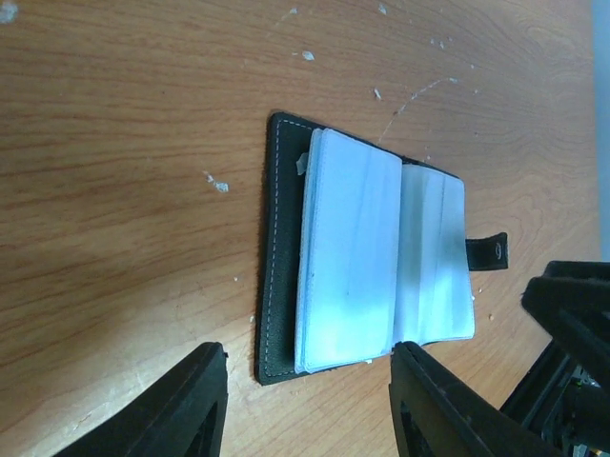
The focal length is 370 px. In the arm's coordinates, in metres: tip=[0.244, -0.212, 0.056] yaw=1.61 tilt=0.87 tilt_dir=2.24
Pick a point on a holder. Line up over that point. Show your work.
Holder: at (372, 252)
Where the gripper would land: (214, 333)
Gap right in the image ≈ 0.071 m
Gap up in the image ≈ 0.027 m
Image right, in the arm's axes = (cos(yaw), sin(yaw)) = (cos(1.61), sin(1.61)) = (-0.039, 0.999)
Image up, in the arm's axes = (-sin(yaw), cos(yaw)) = (-0.999, -0.039)
Move = gap right × image right + gap up × image up = 0.071 × (-0.039, 0.999) + 0.027 × (-0.999, -0.039) = (-0.030, 0.070) m
New position = tip + move = (0.244, -0.212) + (-0.030, 0.070) = (0.214, -0.142) m
Length of the move = √((-0.030)² + 0.070²) = 0.076 m
Lined up already (within 0.02 m)? 0.076 ≥ 0.02, so no
